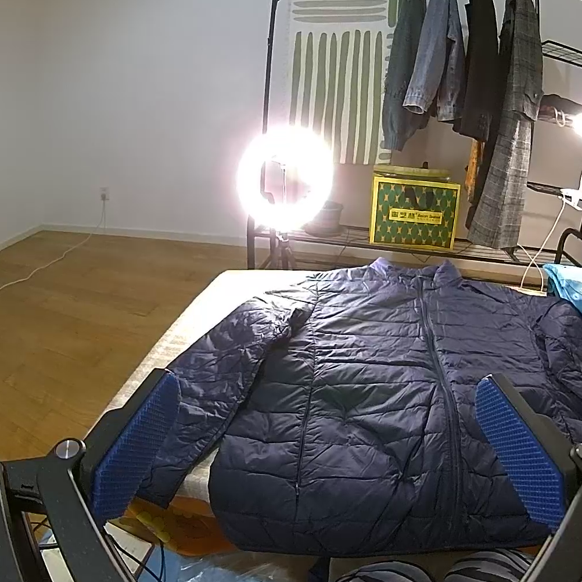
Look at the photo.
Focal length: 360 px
Is the yellow patterned box's width under 200 mm?
a) No b) Yes
Answer: a
Estimate the camera's range to the navy quilted jacket.
a) 936 mm b) 1714 mm c) 512 mm d) 279 mm
Answer: c
How far does the camera sit from the yellow patterned box?
a) 1344 mm b) 679 mm
Answer: a
Please compute the straight-line distance between the yellow patterned box at (411,214) and the navy quilted jacket at (334,389).
a) 977 mm b) 596 mm
Answer: a
